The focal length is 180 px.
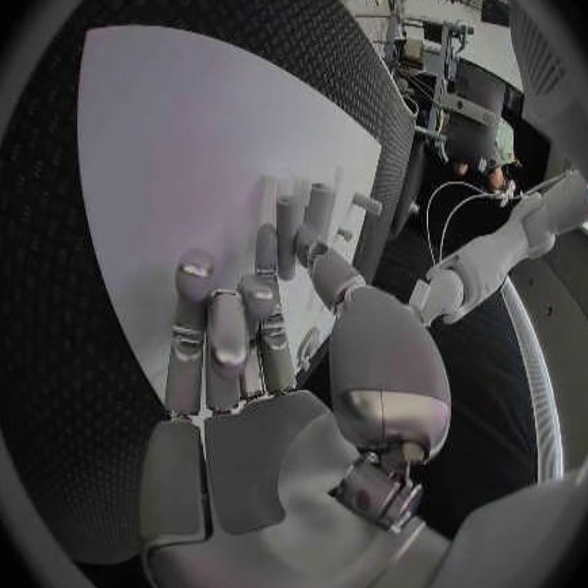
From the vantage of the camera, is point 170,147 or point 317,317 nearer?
point 170,147

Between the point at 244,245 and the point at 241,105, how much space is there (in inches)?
3.22

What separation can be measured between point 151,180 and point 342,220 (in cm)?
23.5

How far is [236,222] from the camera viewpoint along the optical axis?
123mm

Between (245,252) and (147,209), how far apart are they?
80mm

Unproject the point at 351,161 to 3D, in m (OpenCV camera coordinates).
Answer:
(0.076, -0.140, 0.210)

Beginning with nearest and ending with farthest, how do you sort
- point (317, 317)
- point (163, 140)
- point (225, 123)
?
point (163, 140) → point (225, 123) → point (317, 317)

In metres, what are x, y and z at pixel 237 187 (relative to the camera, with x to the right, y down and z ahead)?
(-0.038, -0.057, 0.112)

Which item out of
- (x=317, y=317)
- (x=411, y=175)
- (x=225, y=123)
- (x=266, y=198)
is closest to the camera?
(x=225, y=123)

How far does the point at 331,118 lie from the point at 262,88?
89mm

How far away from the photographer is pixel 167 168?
7.3 cm

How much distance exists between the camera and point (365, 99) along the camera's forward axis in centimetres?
17.9

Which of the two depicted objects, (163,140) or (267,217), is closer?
(163,140)

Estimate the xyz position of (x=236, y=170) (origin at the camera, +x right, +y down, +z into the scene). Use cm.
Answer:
(-3.8, -6.5, 10.5)

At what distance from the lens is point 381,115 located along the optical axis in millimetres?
230

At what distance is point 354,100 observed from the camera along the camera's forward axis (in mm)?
165

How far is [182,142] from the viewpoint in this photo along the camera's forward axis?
0.237 ft

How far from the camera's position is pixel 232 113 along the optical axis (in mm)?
84

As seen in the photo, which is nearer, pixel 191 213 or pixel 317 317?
pixel 191 213

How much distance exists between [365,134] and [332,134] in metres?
0.094

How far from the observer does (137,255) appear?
77 millimetres

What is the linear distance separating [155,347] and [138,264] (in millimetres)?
52

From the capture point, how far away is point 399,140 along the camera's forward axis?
1.136 ft
